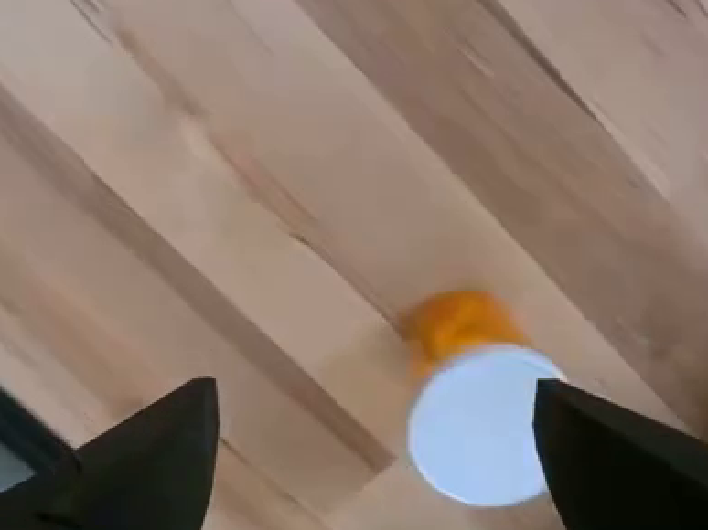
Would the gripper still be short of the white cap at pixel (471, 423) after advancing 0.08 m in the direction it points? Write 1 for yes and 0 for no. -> 0
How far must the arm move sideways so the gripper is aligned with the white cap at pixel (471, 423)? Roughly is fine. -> 0.03 m to the right to line up with the white cap at pixel (471, 423).
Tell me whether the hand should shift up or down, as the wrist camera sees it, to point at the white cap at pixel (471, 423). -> Looks like down.
